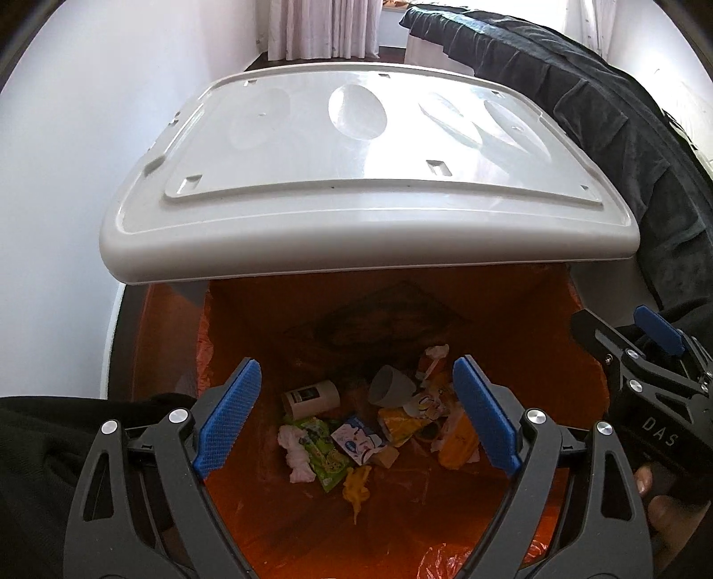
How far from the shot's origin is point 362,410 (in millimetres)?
408

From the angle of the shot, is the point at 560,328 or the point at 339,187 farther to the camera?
the point at 560,328

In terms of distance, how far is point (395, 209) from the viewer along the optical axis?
0.186 meters

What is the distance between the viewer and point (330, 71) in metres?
0.365

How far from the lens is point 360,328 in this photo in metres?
0.320

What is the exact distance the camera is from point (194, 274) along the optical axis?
0.557 feet

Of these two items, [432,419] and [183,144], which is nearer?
[183,144]

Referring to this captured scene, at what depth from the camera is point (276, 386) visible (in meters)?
0.355

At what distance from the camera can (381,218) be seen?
17.8cm

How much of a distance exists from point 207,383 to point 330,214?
0.501 ft

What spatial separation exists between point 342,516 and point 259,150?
47.1 centimetres

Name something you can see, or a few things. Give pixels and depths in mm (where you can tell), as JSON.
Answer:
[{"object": "paper cup", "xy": [312, 397], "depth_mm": 378}, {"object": "white cup", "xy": [392, 385], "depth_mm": 394}, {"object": "orange liner", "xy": [513, 321], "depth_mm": 322}, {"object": "green wrapper", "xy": [325, 450], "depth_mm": 355}, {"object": "white wall", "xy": [67, 201]}]

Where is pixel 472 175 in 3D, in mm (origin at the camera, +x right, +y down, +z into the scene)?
(105, -107, 223)

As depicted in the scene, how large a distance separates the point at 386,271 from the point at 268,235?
10.0 centimetres

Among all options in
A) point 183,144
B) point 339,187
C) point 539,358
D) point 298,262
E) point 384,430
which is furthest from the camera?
point 384,430

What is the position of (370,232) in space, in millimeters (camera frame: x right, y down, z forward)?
(8, -37, 174)

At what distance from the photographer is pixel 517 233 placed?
185 mm

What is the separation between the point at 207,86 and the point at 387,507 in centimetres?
75.5
